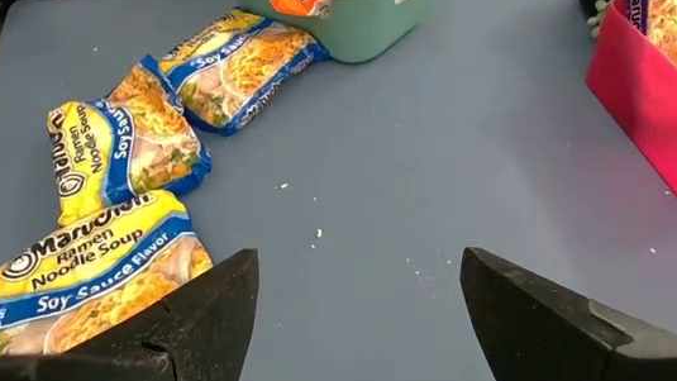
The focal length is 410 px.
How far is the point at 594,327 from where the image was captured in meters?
0.066

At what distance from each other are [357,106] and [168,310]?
0.303m

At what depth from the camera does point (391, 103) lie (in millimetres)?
357

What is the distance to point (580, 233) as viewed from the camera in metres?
0.278

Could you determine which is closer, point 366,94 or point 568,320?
point 568,320

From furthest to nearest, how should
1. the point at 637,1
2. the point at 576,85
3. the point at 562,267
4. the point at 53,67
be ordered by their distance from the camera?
1. the point at 53,67
2. the point at 576,85
3. the point at 637,1
4. the point at 562,267

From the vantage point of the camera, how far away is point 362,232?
0.284m

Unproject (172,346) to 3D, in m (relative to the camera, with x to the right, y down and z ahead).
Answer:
(-0.025, 0.023, 0.060)

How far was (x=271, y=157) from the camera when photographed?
0.327 meters

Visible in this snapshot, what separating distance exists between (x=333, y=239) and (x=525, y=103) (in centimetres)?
20.5

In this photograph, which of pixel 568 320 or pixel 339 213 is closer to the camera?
pixel 568 320

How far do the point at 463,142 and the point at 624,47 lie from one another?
0.133m

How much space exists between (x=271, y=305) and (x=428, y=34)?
30.1 cm

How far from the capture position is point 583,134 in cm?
32.9

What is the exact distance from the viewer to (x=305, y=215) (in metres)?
0.294

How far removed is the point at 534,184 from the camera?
303 mm

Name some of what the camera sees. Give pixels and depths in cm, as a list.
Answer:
- mint-green bin (372,32): 35.8 cm

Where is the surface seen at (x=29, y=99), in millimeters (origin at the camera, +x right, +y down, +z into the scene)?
(-287, -85, 380)
